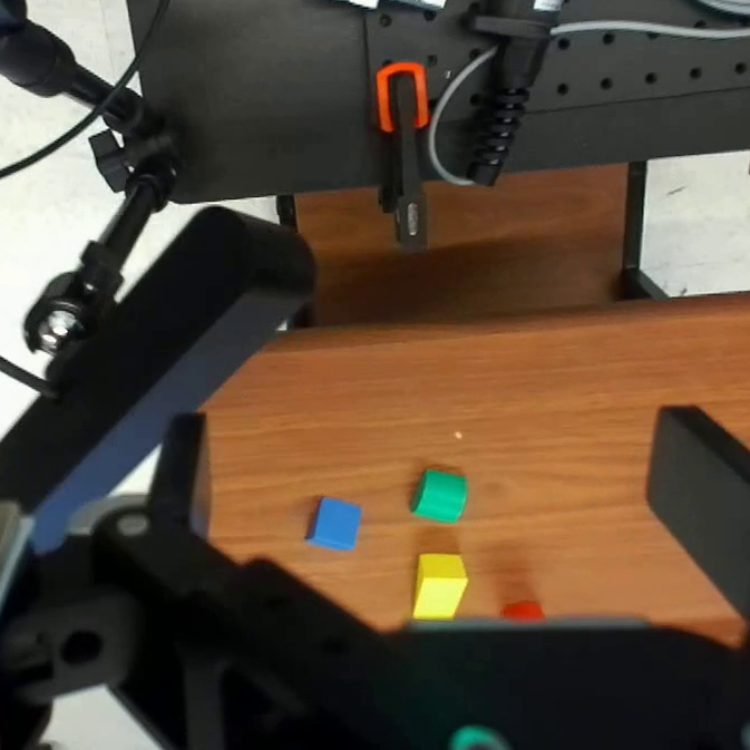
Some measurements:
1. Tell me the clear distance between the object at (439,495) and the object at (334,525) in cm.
Around 3.8 cm
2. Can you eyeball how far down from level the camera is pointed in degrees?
Around 65°
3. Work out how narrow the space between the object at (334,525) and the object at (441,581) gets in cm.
Around 5.0 cm
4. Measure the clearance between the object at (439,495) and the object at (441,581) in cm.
Around 3.7 cm
